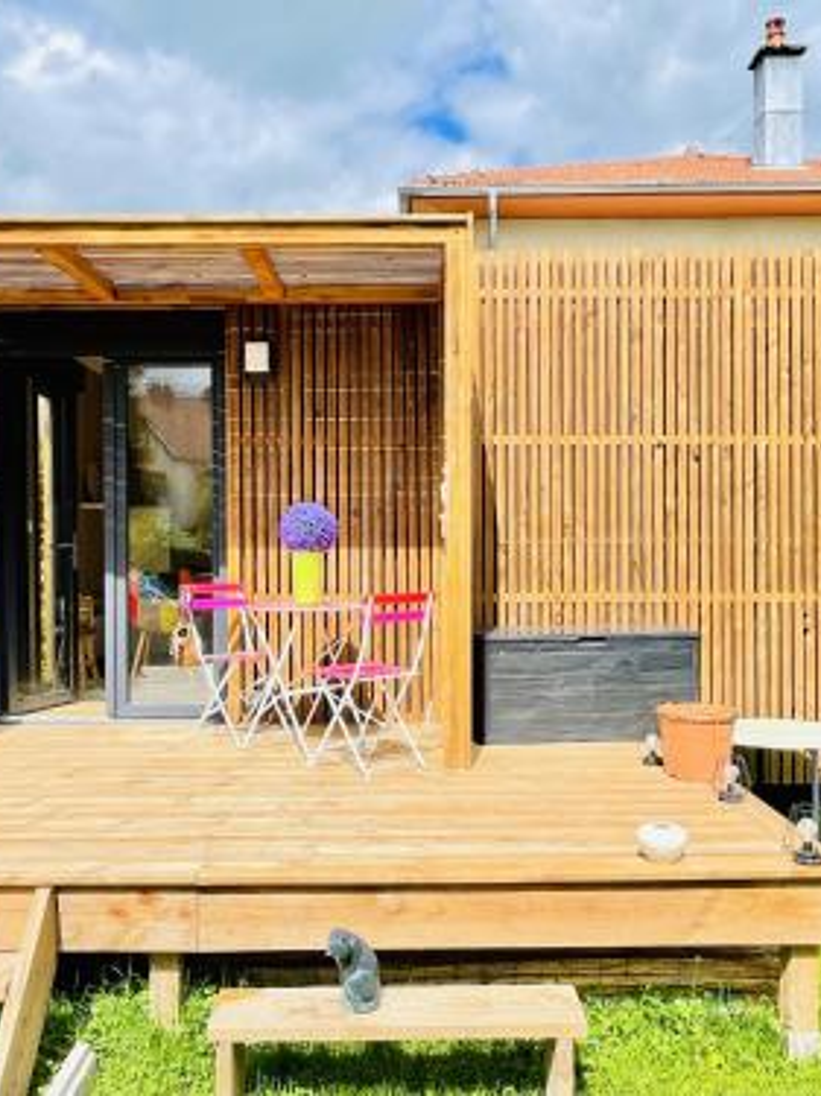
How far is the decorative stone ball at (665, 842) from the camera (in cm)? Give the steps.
Endpoints: (635, 842), (689, 842)
True span ≈ 16.2 cm
Apparent span = 689 − 635 = 54 px
Focal length ≈ 920 px
Depth = focal length × true span / apparent span = 920 × 16.2 / 54 = 276.0 cm
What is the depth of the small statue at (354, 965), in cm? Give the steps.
Endpoints: (341, 927), (372, 1011)
True span ≈ 22.8 cm
Apparent span = √((372 − 341)² + (1011 − 927)²) = 90 px
Depth = focal length × true span / apparent span = 920 × 22.8 / 90 = 233.1 cm
